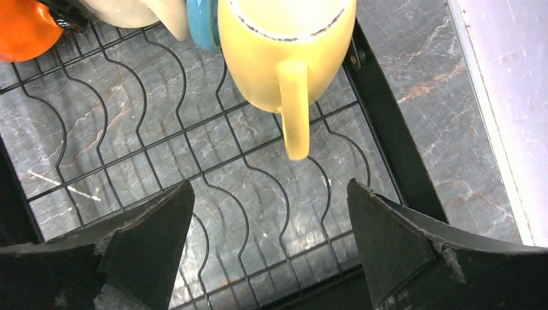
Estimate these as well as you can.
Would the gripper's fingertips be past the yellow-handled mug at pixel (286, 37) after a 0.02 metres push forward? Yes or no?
no
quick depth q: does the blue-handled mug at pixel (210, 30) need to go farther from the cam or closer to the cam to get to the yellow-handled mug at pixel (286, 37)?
closer
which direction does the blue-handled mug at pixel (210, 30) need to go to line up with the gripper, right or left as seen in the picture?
right
